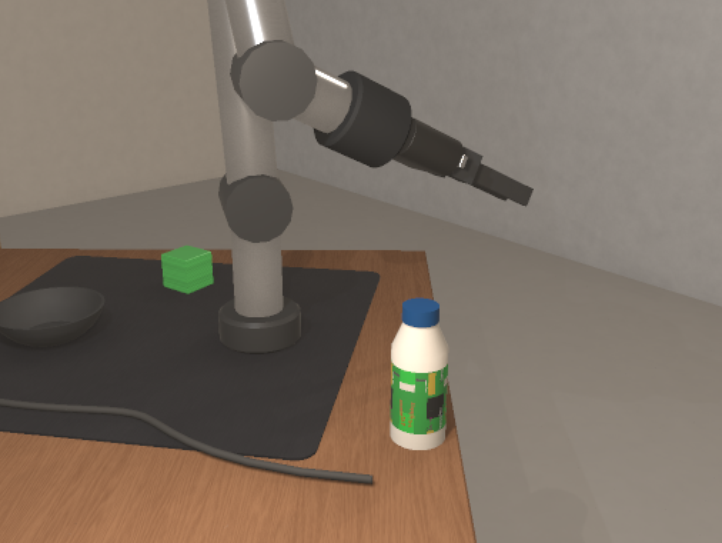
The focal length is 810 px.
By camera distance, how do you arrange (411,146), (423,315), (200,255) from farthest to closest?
(200,255)
(411,146)
(423,315)

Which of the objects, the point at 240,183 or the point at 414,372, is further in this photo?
the point at 240,183

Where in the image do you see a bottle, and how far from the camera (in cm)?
(418, 377), 65.0 cm

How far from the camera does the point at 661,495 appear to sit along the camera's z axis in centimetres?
197.8

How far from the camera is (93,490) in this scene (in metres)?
0.618

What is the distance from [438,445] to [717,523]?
1.474m

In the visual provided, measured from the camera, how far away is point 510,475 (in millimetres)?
2048

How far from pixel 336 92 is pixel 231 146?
0.405 ft

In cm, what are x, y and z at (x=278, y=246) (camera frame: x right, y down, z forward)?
(-8.4, -2.6, 82.4)

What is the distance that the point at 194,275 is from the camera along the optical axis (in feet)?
3.234

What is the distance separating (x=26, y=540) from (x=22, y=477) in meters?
0.081

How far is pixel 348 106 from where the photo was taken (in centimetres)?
72.5

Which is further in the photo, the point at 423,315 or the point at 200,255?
the point at 200,255

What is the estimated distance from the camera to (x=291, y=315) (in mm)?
840

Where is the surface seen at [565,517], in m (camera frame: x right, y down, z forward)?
(0.469, 0.564, 1.894)

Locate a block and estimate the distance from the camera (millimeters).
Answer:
[187, 269], 974 millimeters

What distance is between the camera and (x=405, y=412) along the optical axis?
66.4 centimetres

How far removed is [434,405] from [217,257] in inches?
21.16

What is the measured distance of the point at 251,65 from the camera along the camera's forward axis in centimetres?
66.3
